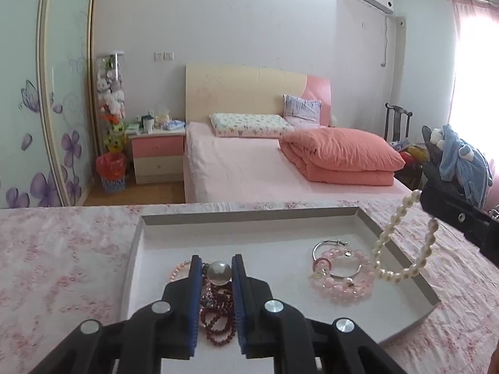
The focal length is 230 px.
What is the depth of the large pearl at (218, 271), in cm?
12.0
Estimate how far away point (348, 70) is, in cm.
197.6
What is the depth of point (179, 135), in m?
1.786
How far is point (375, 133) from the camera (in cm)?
242.7
